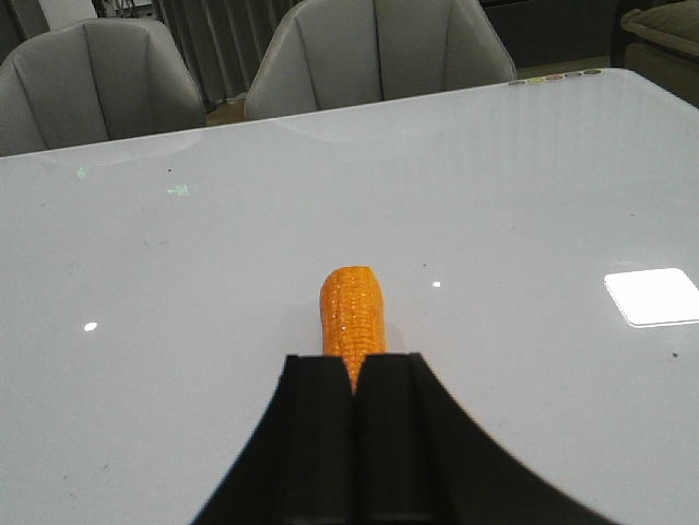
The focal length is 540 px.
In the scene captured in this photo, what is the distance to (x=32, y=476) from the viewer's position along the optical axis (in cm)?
32.3

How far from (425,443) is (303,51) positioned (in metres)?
1.004

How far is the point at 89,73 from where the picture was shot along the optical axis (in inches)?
46.25

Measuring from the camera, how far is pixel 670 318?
0.352 metres

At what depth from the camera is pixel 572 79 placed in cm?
81.7

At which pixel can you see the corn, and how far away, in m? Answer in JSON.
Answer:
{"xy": [353, 313], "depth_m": 0.335}

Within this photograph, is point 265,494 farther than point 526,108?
No

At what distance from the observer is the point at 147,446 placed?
12.93 inches

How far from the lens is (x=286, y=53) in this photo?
0.992 metres

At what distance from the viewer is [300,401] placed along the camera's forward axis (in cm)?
9.9

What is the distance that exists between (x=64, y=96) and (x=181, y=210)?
738 mm

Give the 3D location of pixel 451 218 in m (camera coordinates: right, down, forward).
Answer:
(0.100, -0.030, 0.511)

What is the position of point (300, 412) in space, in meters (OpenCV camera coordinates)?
(-0.008, 0.029, 0.096)

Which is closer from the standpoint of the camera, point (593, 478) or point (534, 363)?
point (593, 478)

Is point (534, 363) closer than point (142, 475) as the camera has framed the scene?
No

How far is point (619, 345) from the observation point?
1.114 ft

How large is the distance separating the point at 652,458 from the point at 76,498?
308 millimetres

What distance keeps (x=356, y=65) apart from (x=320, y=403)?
0.993 meters
